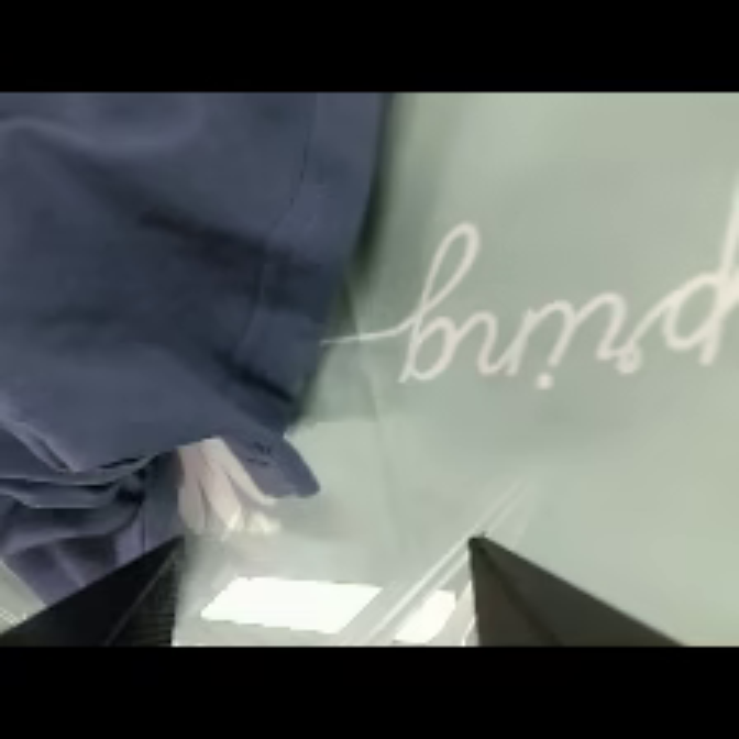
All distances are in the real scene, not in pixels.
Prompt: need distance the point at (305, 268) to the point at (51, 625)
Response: Straight line: 0.125 m.

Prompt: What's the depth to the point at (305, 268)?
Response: The camera is 0.222 m from the point at (305, 268).

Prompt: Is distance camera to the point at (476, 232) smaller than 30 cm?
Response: Yes

